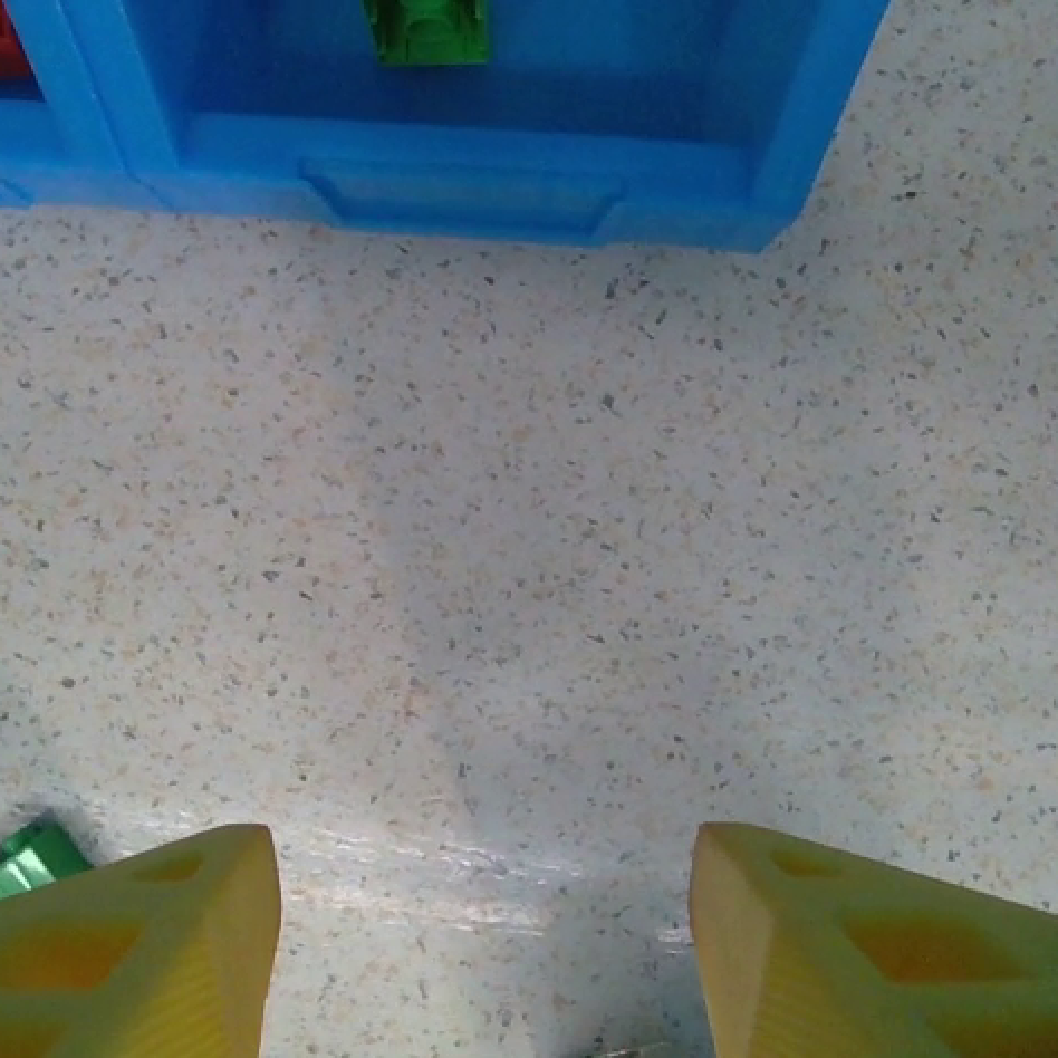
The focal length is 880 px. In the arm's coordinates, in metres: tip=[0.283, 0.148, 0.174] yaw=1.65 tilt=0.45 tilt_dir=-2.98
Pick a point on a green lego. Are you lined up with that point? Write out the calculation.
Green lego: pixel (409, 34)
Where the gripper would land: (501, 655)
Error right in the picture ≈ -0.023 m
Error up in the picture ≈ 0.168 m
Picture right, in the arm's axes = (cos(yaw), sin(yaw)) = (cos(1.65), sin(1.65)) = (-0.079, 0.997)
Picture up, in the arm's axes = (-sin(yaw), cos(yaw)) = (-0.997, -0.079)
Move = error right × picture right + error up × picture up = -0.023 × (-0.079, 0.997) + 0.168 × (-0.997, -0.079) = (-0.166, -0.036) m
New position = tip + move = (0.283, 0.148) + (-0.166, -0.036) = (0.117, 0.112) m
Distance to move = √((-0.166)² + (-0.036)²) = 0.170 m
Lined up (within 0.02 m)? 0.170 ≥ 0.02, so no
